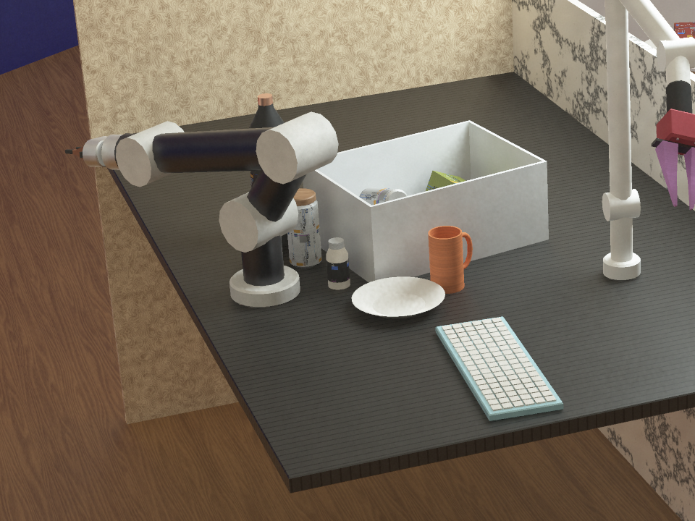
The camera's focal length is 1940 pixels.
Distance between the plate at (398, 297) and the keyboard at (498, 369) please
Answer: 0.39 m
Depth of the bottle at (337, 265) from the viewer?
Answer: 3.76 m
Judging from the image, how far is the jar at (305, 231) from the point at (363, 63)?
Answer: 1.05 m
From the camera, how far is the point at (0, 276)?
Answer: 5.89 m
